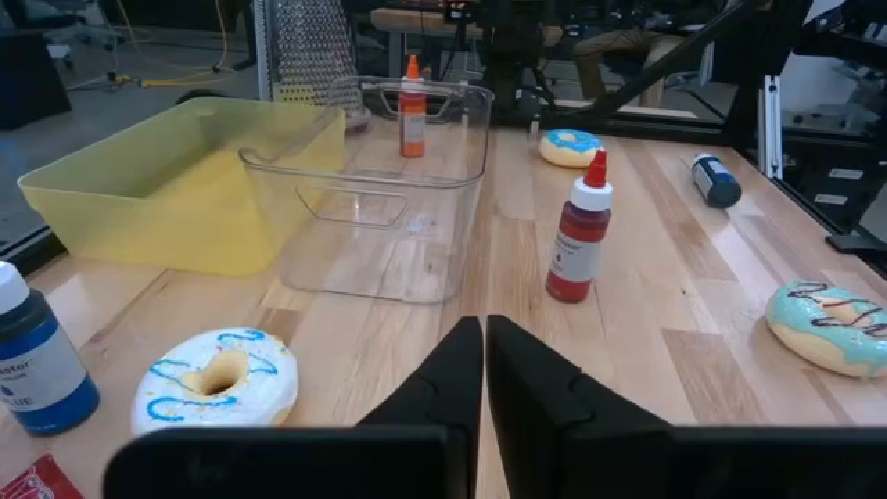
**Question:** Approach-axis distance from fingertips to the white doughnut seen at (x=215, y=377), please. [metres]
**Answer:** 0.122

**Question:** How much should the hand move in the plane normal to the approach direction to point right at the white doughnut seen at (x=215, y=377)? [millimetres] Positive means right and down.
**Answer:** -145, 100

